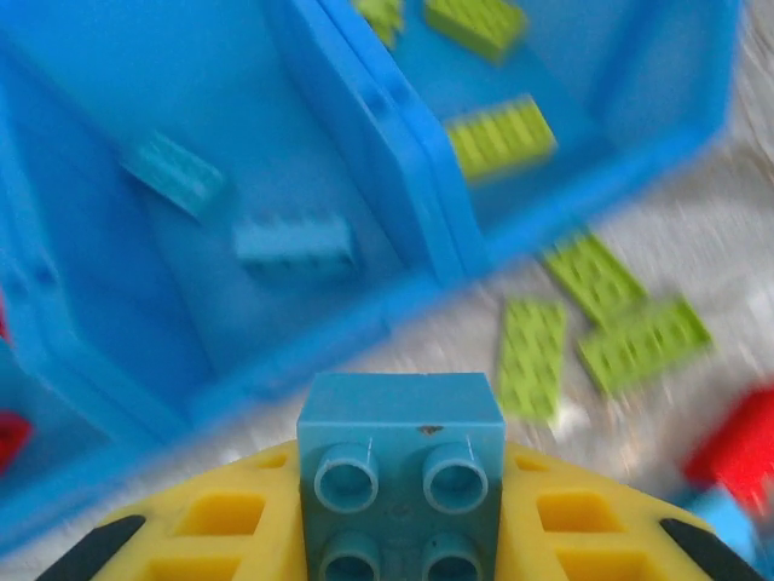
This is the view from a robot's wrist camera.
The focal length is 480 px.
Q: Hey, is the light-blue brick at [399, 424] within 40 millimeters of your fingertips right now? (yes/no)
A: Yes.
